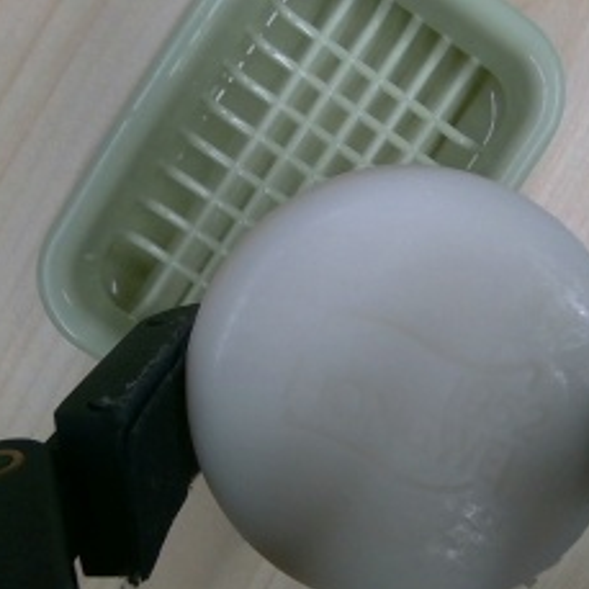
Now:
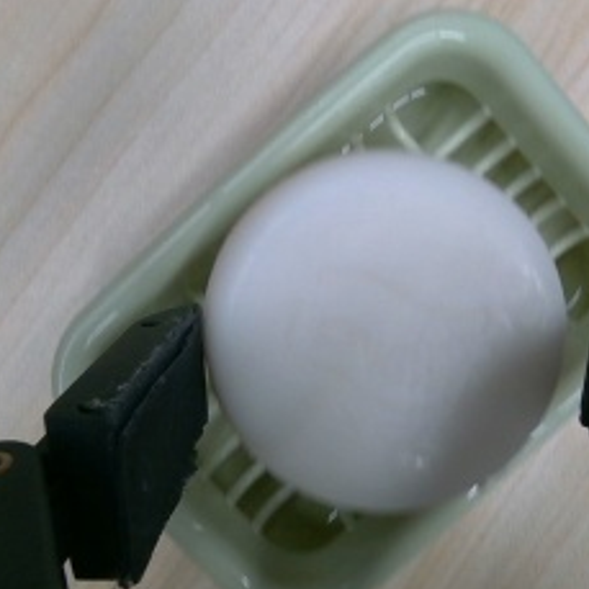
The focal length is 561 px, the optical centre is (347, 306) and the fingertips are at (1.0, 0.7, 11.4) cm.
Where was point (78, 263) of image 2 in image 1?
[38, 168]
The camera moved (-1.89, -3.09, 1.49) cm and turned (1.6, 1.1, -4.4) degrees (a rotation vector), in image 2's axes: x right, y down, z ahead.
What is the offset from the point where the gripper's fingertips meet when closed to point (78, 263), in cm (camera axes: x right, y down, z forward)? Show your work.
Match in image 1: (38, 168)
Lens distortion: small
With the camera's turn undone = (38, 168) rotated by (-1.6, -1.1, 4.4) degrees = (37, 159)
Disparity in y = 159 - 263 = -104 px
Pixels from centre = 159 - 306 = -147 px
Depth = (focal length × move down - pixels from centre × move ahead) / disparity = (561 × (-3.09) - (-147) × 1.49) / (-104) = (-1733.49 - (-219.03)) / (-104) = -1514.46 / (-104) = 14.6 cm
Right of the camera = (x - centre x) × depth / focal length = (78 - 347) × 14.6 / 561 = -7.0 cm
Down from the camera = (y - centre y) × depth / focal length = (263 - 306) × 14.6 / 561 = -1.1 cm
Offset = (right, down, depth) - fingertips = (-7.0, -1.1, 14.6) - (1.0, 0.7, 11.4) = (-8.0, -1.8, 3.2) cm
Between the fingers? no
